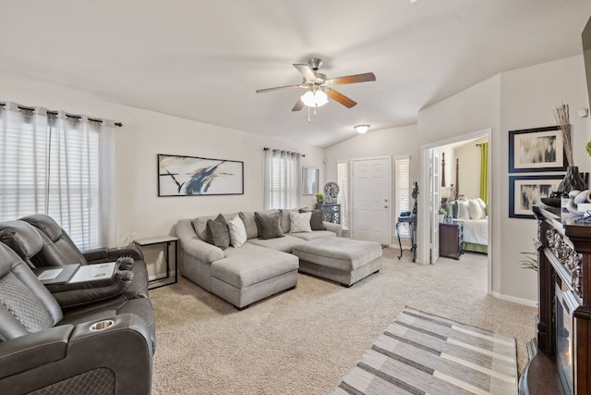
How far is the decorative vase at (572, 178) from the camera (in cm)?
157.1
